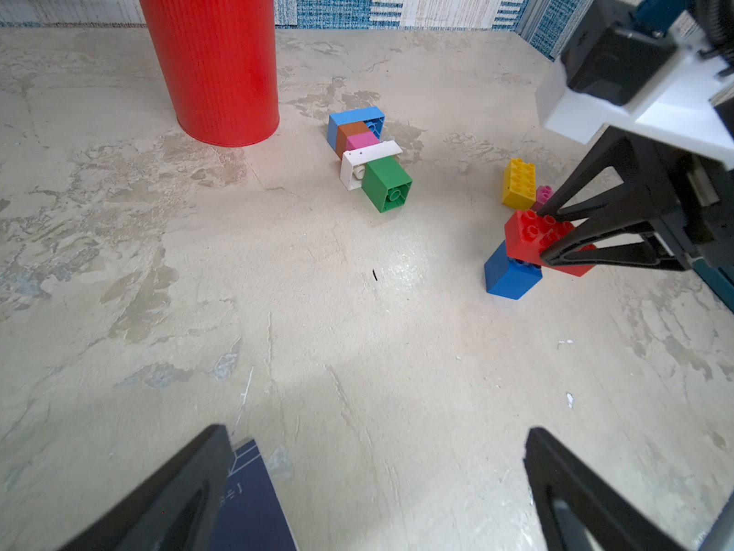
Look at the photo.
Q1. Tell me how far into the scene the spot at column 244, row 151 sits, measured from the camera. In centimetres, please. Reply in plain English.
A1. From the lens, the spot at column 244, row 151 is about 32.7 cm away.

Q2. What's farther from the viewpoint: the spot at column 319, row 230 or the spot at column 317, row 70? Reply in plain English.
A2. Comparing the spot at column 317, row 70 and the spot at column 319, row 230, the more distant object is the spot at column 317, row 70.

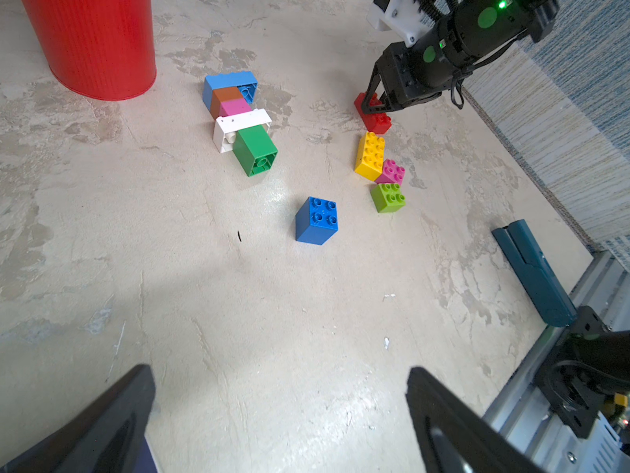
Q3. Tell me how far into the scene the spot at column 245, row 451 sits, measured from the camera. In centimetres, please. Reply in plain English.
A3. From the lens, the spot at column 245, row 451 is about 20.1 cm away.

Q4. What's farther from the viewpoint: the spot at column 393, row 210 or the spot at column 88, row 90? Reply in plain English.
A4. Comparing the spot at column 88, row 90 and the spot at column 393, row 210, the more distant object is the spot at column 393, row 210.

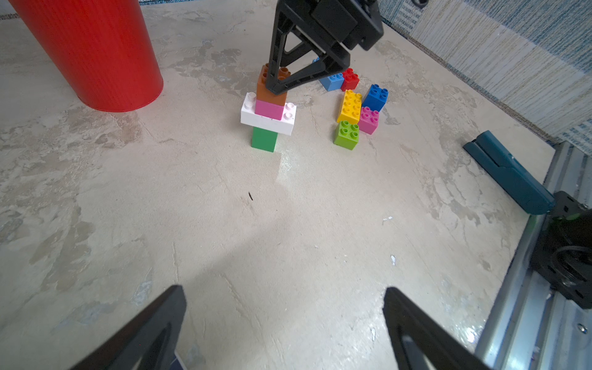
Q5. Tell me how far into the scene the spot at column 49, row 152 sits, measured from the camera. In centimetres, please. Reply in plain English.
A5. From the lens, the spot at column 49, row 152 is about 23.2 cm away.

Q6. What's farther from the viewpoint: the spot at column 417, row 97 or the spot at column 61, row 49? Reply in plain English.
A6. Comparing the spot at column 61, row 49 and the spot at column 417, row 97, the more distant object is the spot at column 417, row 97.

